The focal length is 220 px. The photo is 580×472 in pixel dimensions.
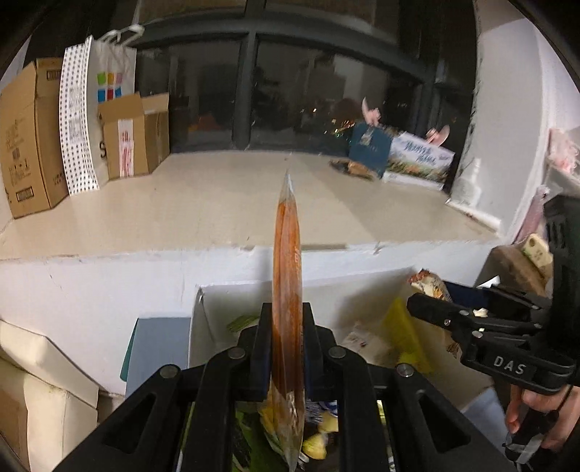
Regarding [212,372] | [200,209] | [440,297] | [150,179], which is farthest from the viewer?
[150,179]

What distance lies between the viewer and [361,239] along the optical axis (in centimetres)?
30.9

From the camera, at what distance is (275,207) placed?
1.173 feet

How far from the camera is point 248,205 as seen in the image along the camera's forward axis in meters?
0.355

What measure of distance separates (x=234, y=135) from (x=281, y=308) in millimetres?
712

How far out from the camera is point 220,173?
0.471 m

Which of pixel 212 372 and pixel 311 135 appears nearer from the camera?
pixel 212 372

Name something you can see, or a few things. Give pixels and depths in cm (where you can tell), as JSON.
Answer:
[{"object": "blue tabletop", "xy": [159, 344], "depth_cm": 26.6}, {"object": "paper bag", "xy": [90, 108]}, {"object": "wooden shelf", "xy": [522, 268]}, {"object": "white box", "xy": [225, 290], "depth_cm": 22.8}, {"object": "flat orange snack packet", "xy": [286, 275], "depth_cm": 10.5}]

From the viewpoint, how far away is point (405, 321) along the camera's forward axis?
0.254 m

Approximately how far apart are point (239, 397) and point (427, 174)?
784 mm

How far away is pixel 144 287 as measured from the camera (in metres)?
0.262

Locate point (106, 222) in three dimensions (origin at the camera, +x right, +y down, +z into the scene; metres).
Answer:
(-0.296, -0.048, 0.278)

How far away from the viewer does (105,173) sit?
400 millimetres

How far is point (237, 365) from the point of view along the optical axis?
0.070m

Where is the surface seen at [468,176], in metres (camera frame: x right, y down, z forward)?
(0.595, -0.243, 0.511)

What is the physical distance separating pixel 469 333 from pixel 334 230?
246 millimetres

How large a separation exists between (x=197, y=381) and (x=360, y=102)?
0.882 metres

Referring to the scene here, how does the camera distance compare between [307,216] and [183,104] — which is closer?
[307,216]
